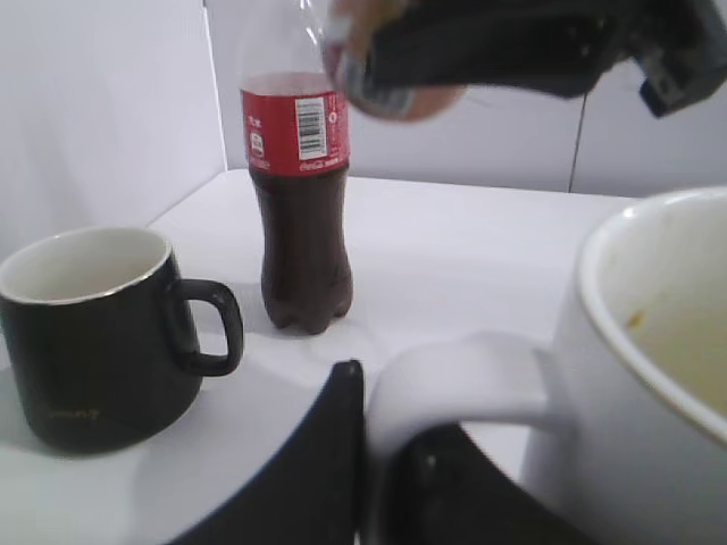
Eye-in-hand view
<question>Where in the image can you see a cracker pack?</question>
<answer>no cracker pack in this image</answer>
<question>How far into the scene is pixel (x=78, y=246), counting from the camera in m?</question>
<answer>approx. 0.30 meters</answer>
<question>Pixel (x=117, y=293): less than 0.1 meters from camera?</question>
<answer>no</answer>
